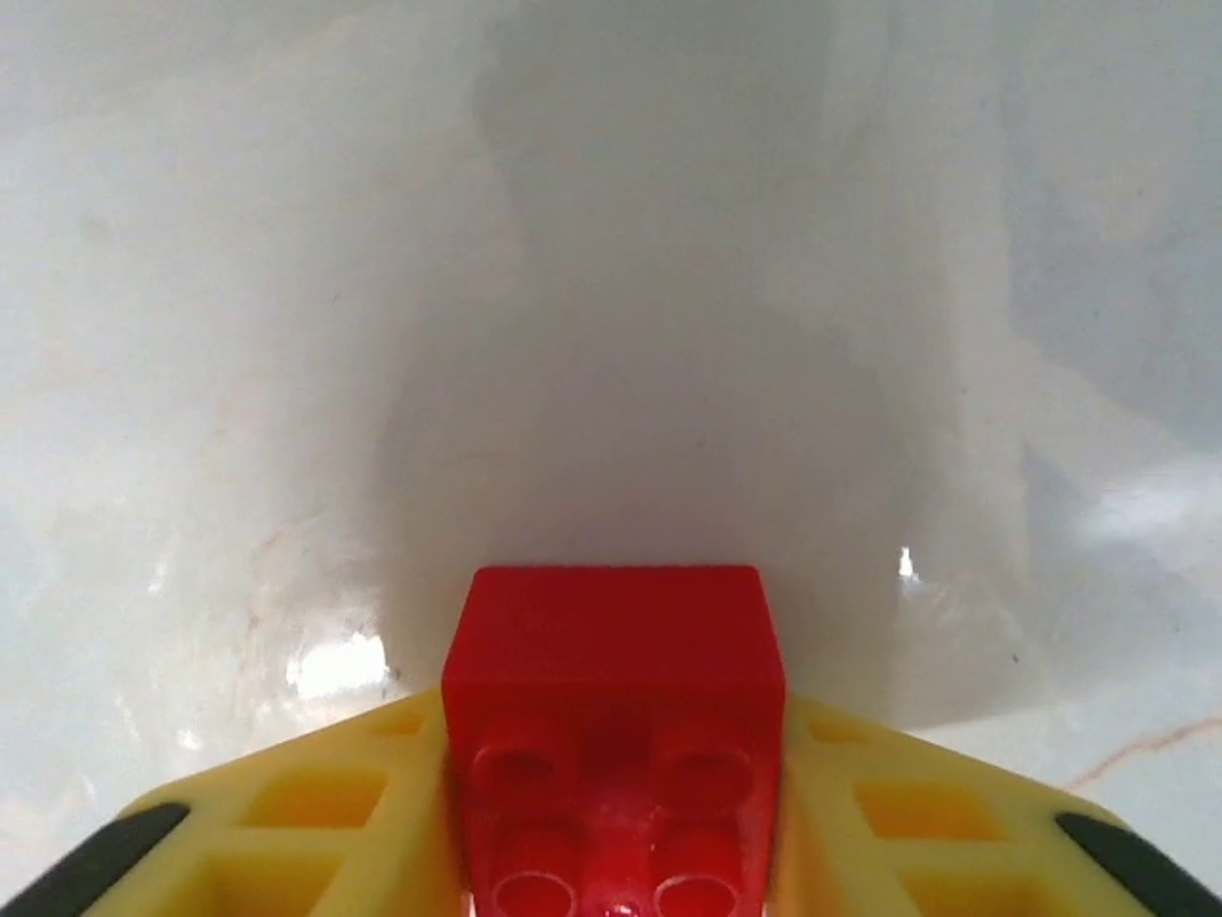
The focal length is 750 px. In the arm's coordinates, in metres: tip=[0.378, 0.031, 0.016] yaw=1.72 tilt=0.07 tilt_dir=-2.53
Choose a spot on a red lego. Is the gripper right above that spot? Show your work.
Red lego: pixel (613, 696)
Spot straight below the gripper: (618, 726)
Error right in the picture ≈ 0.000 m
Error up in the picture ≈ 0.020 m
Picture right, in the arm's axes = (cos(yaw), sin(yaw)) = (cos(1.72), sin(1.72)) = (-0.149, 0.989)
Picture up, in the arm's axes = (-sin(yaw), cos(yaw)) = (-0.989, -0.149)
Move = error right * picture right + error up * picture up = 0.000 * (-0.149, 0.989) + 0.020 * (-0.989, -0.149) = (-0.020, -0.003) m
New position = tip + move = (0.378, 0.031) + (-0.020, -0.003) = (0.358, 0.028) m
Length of the move = sqrt((-0.020)^2 + (-0.003)^2) = 0.02022 m
Lined up (within 0.02 m)? 0.02022 >= 0.02, so no
